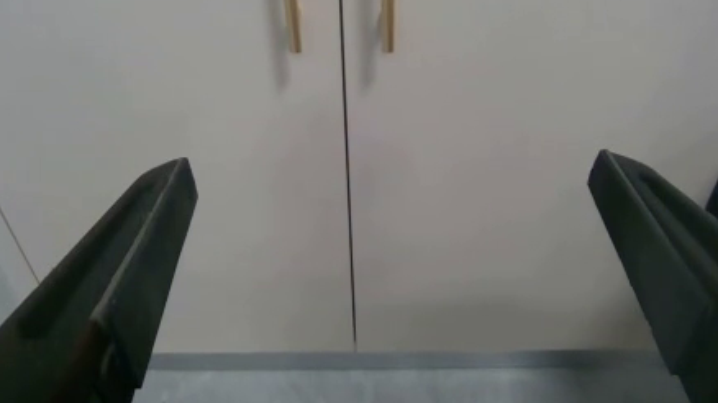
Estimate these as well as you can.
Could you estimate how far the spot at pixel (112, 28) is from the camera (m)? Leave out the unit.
0.469
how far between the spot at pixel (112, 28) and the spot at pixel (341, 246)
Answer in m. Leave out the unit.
0.325
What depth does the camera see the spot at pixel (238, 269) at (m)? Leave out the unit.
0.646
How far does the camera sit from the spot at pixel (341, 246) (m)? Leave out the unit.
0.624
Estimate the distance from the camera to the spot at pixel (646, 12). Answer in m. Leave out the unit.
0.460
